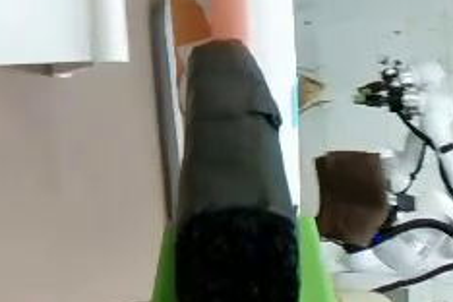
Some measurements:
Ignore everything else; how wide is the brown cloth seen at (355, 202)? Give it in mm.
In reality, the brown cloth seen at (355, 202) is 113 mm wide.
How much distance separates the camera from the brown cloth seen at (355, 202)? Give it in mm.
Relative to the camera, the brown cloth seen at (355, 202) sits at a depth of 1127 mm.
